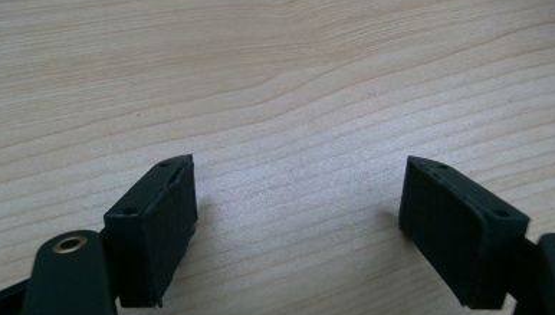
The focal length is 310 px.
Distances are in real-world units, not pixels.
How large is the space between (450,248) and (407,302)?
0.036 metres

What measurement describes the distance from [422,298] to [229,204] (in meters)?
0.069

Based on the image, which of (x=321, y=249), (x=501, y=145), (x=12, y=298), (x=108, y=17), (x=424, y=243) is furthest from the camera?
(x=108, y=17)

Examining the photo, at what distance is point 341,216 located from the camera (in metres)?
0.110

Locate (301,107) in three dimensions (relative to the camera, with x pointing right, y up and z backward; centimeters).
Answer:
(1.0, 2.1, -13.2)

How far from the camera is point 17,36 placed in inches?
5.82

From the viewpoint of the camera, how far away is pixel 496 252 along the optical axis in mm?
62

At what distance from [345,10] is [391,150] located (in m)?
0.084

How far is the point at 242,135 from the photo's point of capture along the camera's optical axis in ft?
0.408

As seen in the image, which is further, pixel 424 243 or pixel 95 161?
pixel 95 161

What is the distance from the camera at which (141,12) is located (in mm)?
158

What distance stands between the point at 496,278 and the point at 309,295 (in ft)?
0.170

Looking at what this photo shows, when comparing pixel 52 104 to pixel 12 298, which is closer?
pixel 12 298

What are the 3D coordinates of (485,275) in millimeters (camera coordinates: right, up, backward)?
(42, -24, -63)

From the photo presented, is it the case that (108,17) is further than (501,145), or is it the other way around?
(108,17)

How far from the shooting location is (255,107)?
0.431 ft

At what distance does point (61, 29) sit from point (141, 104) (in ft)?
0.223

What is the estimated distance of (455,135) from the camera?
127mm

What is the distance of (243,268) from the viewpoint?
0.331ft

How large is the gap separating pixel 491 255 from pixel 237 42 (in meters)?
0.130

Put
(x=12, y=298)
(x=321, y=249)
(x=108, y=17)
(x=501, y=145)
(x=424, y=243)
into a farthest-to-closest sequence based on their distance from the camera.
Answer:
(x=108, y=17) > (x=501, y=145) > (x=321, y=249) > (x=424, y=243) > (x=12, y=298)

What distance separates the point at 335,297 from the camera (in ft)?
0.321

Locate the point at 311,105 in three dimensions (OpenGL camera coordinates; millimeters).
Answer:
(14, 22, -133)
